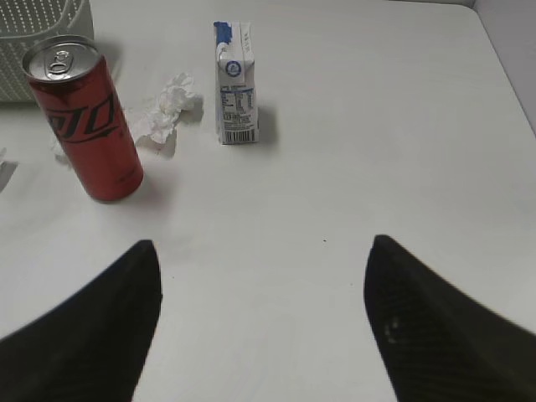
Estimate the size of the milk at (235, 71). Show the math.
Real span ≈ 11.4 cm
Endpoints: (234, 23), (237, 143)
Apparent span = sqrt((237 - 234)^2 + (143 - 23)^2) = 120 px
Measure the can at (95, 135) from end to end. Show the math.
Real span ≈ 14.1 cm
Endpoints: (51, 37), (123, 196)
Apparent span = sqrt((123 - 51)^2 + (196 - 37)^2) = 175 px
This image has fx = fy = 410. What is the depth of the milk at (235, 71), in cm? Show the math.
Distance = focal length * real span / apparent span = 410 * 11.4 / 120 = 39.0 cm
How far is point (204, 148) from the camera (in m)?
0.425
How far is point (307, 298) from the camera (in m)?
0.327
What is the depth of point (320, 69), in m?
0.513
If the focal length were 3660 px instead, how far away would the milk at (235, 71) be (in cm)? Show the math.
Distance = focal length * real span / apparent span = 3660 * 11.4 / 120 = 347.7 cm
